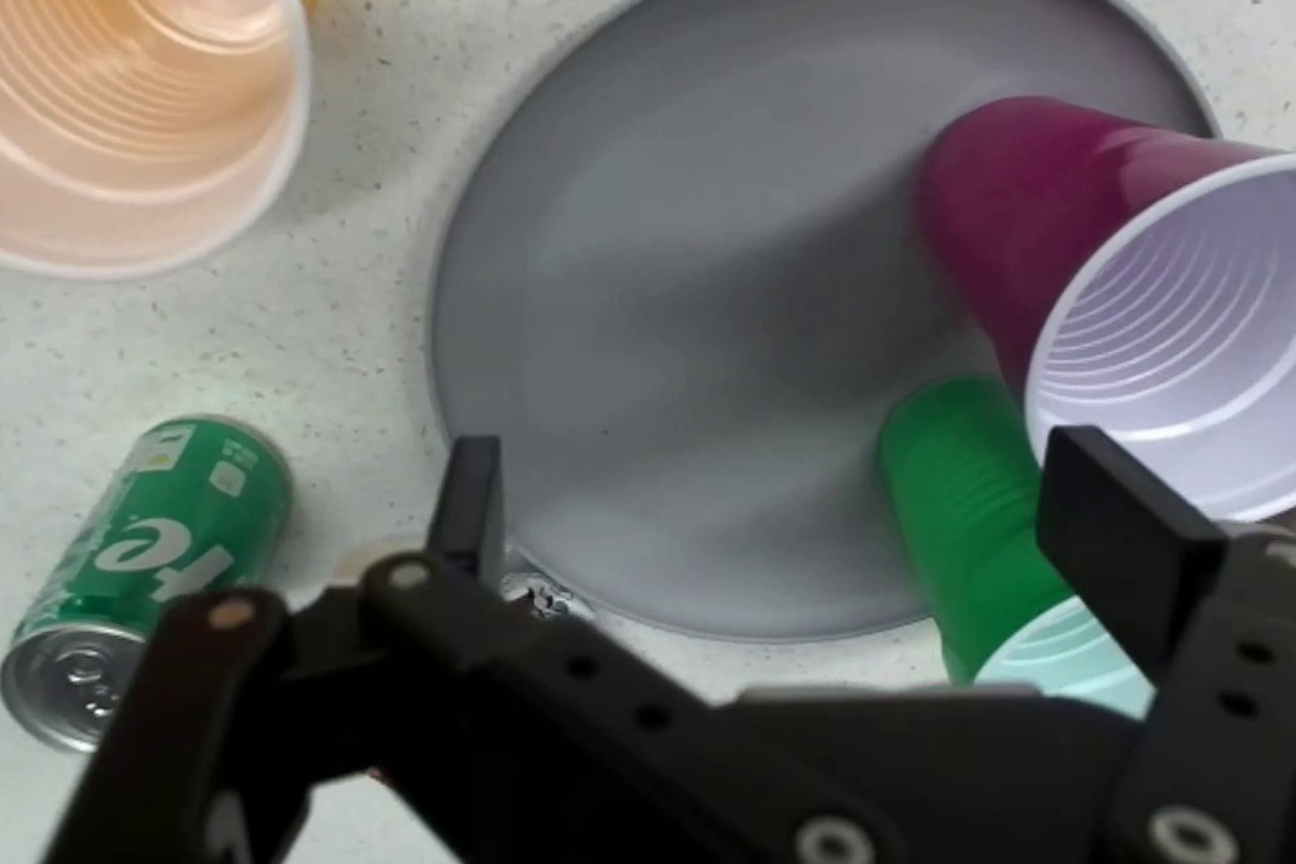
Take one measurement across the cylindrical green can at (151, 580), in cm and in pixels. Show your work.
Actual span ≈ 11.1 cm
Edge pixels: (45, 740), (252, 430)
Span in pixels = √((252 - 45)² + (740 - 430)²) = 373 px
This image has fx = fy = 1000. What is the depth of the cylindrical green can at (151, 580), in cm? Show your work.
Depth = focal length · actual span / span in pixels = 1000 · 11.1 / 373 = 29.8 cm
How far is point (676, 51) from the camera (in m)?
0.29
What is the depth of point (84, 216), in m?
0.21
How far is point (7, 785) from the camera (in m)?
0.45
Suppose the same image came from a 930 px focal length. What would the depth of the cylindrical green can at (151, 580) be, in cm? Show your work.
Depth = focal length · actual span / span in pixels = 930 · 11.1 / 373 = 27.7 cm
